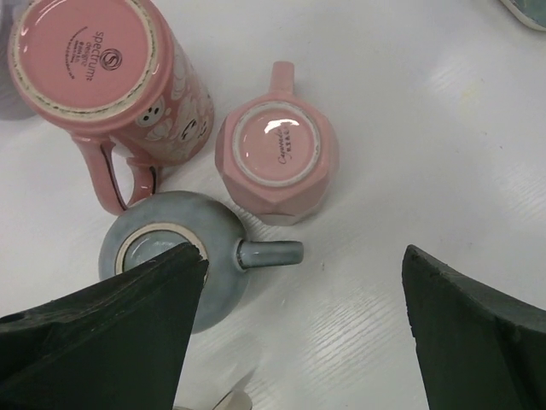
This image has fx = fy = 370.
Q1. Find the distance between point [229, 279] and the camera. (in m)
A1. 0.230

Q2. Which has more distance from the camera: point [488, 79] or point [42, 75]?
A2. point [488, 79]

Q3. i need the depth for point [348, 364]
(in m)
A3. 0.297

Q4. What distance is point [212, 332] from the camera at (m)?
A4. 0.304

